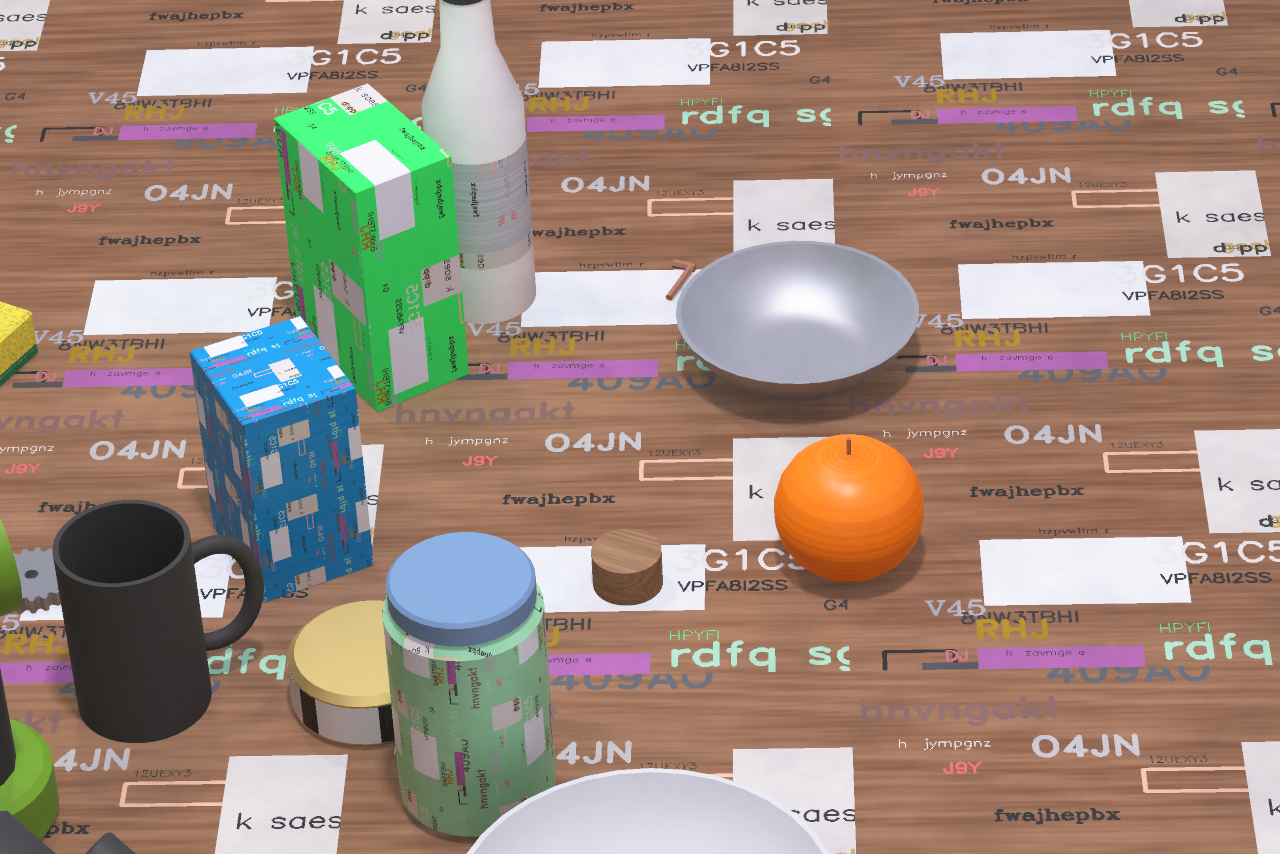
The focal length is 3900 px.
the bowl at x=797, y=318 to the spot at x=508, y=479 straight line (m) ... 0.22
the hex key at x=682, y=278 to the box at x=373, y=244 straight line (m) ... 0.24
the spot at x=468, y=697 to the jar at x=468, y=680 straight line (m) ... 0.01
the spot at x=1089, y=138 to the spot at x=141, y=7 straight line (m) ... 0.65
